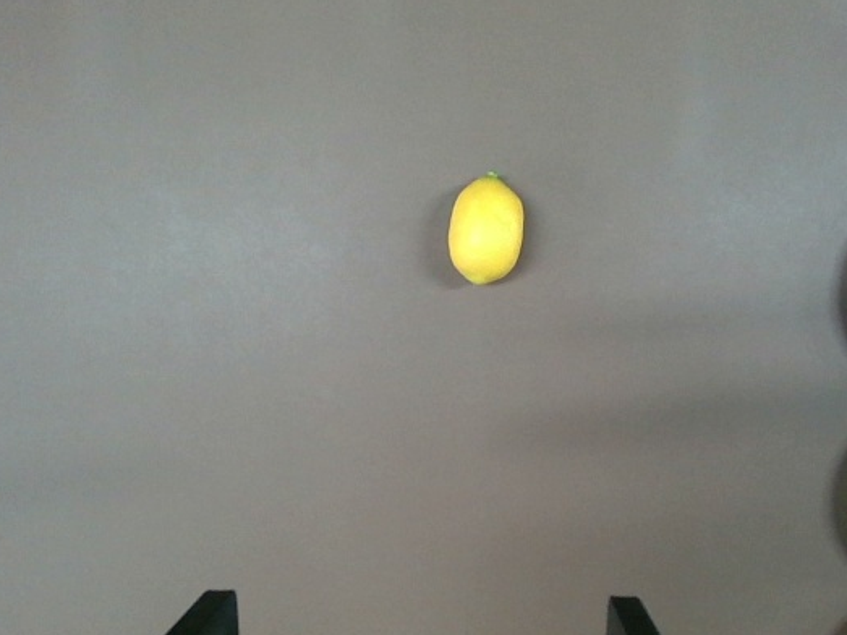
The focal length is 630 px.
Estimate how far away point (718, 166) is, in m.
0.553
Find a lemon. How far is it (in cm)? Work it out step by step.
Pixel: (485, 235)
Edge pixels: (485, 175), (485, 282)
Size in pixels = 282 − 175 = 107 px
Physical size ≈ 8.8 cm
Depth = focal length × physical size ÷ size in pixels = 630 × 8.8 ÷ 107 = 51.8 cm
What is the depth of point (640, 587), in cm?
61.5
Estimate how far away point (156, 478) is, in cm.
58.5
